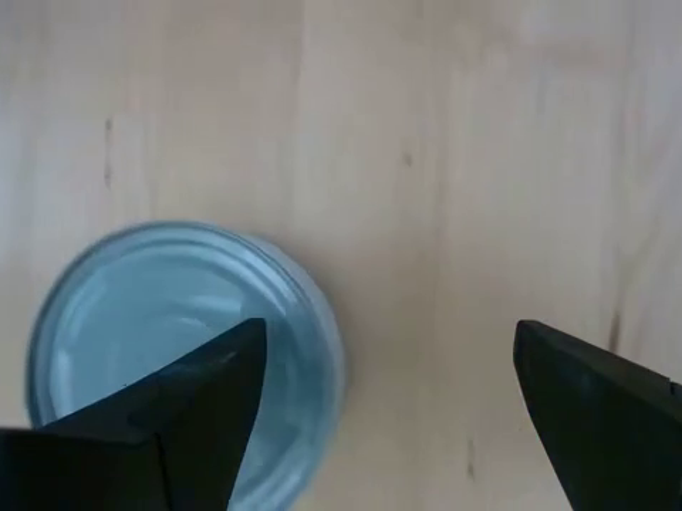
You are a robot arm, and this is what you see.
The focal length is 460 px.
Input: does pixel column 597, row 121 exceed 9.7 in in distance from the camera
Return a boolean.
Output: false
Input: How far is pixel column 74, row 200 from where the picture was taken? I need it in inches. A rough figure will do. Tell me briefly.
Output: Estimated at 6 in.
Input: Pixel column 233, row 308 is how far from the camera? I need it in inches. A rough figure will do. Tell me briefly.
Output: Depth: 4 in.
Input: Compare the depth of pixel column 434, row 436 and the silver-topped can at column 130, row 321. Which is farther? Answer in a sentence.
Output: Pixel column 434, row 436 lies farther out.
